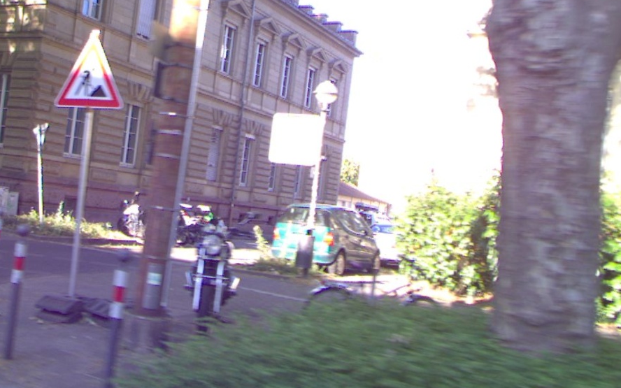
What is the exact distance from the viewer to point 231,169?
2973cm

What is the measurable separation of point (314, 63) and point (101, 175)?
1653cm

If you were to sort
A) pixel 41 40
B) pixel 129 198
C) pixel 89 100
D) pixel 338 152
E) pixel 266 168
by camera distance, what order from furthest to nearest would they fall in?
1. pixel 338 152
2. pixel 266 168
3. pixel 129 198
4. pixel 41 40
5. pixel 89 100

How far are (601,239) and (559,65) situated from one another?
3.65ft

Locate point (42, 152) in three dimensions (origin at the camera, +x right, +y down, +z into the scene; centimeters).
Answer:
(-804, -120, 1971)

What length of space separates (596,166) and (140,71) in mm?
20633

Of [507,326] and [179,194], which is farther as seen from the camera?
[179,194]

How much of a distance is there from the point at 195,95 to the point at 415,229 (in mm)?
7223

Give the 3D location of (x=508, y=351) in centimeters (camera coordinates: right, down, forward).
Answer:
(129, 102, 488)

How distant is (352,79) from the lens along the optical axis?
40847 mm

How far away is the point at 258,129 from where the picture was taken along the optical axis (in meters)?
31.3

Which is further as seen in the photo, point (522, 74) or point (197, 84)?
point (197, 84)

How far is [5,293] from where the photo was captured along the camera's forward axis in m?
8.07

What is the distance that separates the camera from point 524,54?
4.63 m

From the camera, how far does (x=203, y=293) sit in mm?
6789

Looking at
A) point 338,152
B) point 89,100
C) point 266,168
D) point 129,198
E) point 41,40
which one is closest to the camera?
point 89,100

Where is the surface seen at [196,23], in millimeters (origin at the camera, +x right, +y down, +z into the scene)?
(-1046, -1493, 6196)

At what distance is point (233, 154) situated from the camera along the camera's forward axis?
2969cm

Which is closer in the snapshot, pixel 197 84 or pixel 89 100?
pixel 197 84

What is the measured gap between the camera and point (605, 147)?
15.5 feet

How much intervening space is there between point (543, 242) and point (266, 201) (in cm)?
2840

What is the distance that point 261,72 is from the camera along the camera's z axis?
31.7 meters

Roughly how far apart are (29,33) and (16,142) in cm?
313
